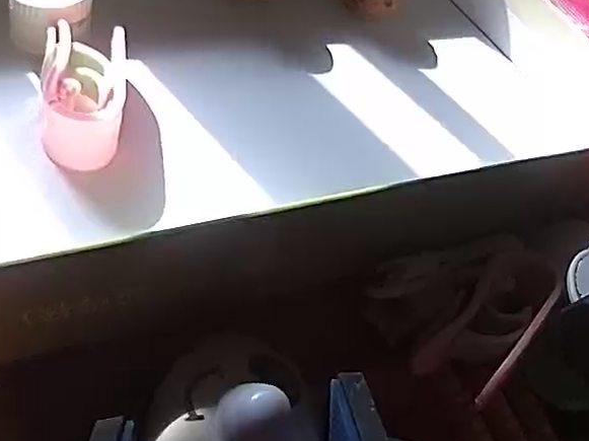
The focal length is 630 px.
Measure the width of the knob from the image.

Maybe 13 mm.

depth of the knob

The knob sits about 105 mm away.

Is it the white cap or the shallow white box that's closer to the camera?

The shallow white box is the nearer one.

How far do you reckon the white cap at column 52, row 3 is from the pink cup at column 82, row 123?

Somewhere around 52 mm.

